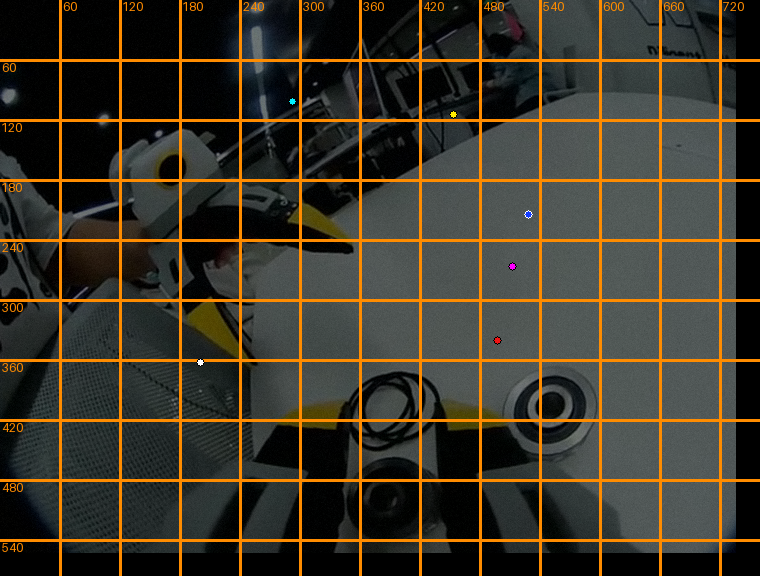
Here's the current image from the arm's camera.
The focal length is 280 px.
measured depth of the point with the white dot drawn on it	233 mm
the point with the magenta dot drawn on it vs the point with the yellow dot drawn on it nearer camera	The point with the magenta dot drawn on it
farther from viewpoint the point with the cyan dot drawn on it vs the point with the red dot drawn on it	The point with the cyan dot drawn on it
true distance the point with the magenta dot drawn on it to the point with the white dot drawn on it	299 mm
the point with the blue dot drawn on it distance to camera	224 mm
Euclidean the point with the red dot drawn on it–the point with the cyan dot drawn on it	5534 mm
